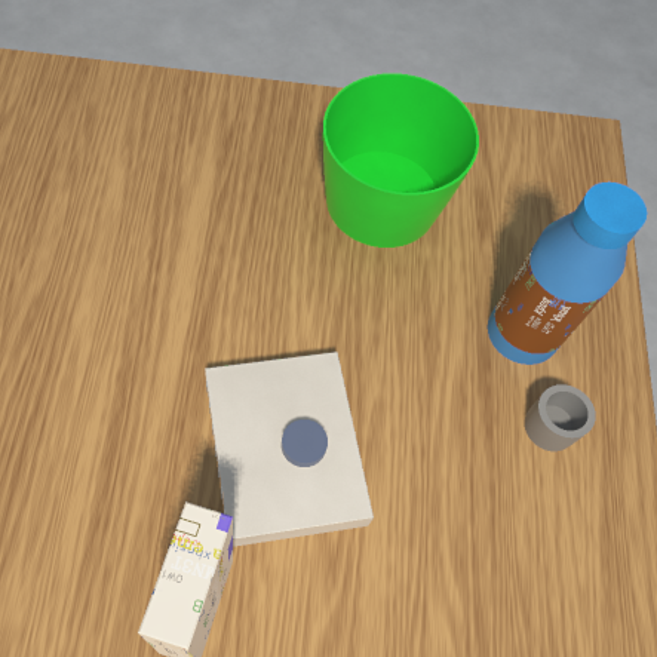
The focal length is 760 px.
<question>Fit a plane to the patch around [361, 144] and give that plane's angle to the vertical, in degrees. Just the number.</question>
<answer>9</answer>
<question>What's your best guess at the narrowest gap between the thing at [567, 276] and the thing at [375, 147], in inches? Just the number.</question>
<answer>2.3</answer>
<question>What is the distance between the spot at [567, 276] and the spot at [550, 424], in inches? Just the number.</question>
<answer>3.4</answer>
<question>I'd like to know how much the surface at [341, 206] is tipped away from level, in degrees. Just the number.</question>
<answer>81</answer>
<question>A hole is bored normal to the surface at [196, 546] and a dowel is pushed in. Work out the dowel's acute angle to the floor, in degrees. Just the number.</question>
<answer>90</answer>
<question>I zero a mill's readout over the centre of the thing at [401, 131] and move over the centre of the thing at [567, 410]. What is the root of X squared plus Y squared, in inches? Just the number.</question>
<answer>7.3</answer>
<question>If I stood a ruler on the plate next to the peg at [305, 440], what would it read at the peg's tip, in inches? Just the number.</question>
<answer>0.3</answer>
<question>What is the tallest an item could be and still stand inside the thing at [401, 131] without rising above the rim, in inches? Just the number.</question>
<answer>2.3</answer>
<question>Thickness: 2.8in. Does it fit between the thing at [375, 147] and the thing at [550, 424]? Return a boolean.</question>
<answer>True</answer>
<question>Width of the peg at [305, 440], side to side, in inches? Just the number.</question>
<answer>1.0</answer>
